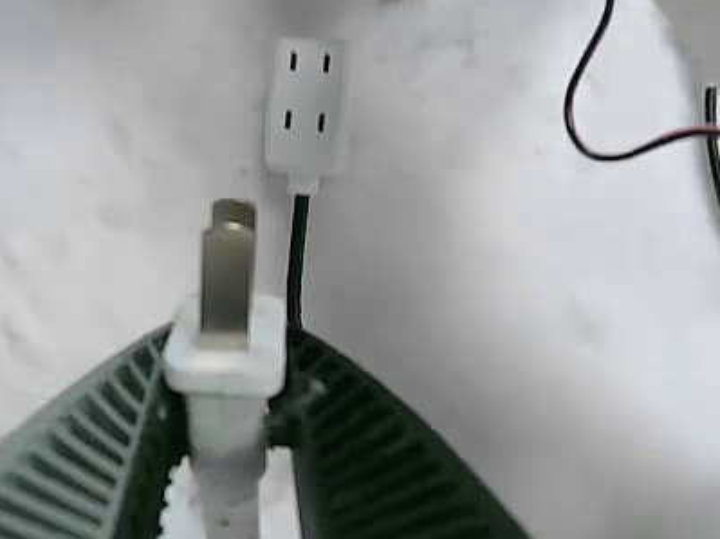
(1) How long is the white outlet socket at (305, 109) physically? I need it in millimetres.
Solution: 57 millimetres.
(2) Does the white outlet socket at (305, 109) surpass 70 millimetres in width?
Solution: No.
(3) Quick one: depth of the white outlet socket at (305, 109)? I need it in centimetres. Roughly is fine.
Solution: 30 centimetres.
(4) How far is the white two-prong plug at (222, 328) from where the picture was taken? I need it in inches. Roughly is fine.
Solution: 4 inches.
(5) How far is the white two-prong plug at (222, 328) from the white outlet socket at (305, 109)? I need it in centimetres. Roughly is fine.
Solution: 19 centimetres.
